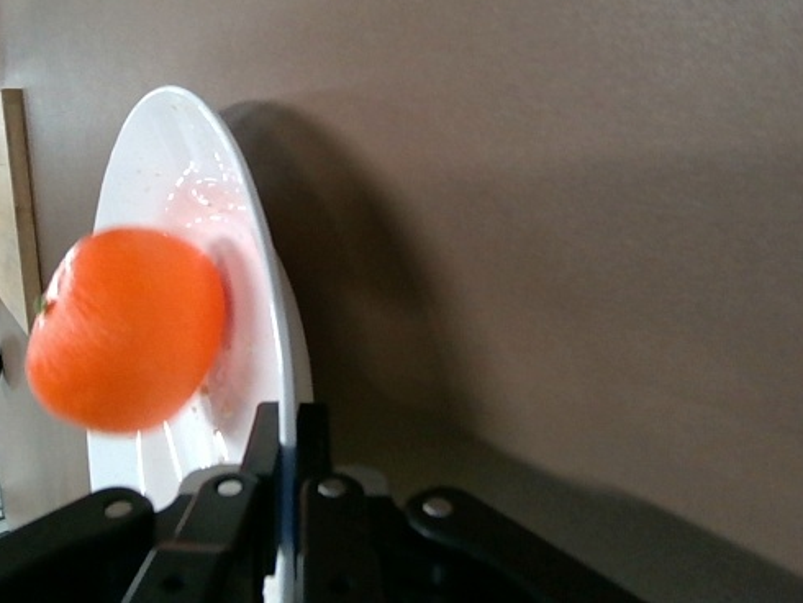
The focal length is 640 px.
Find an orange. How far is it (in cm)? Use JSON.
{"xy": [127, 330], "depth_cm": 19.8}
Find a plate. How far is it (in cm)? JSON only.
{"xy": [181, 179], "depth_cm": 23.7}
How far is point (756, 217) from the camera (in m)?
0.099
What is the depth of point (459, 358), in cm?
15.7
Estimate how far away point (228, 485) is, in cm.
11.8
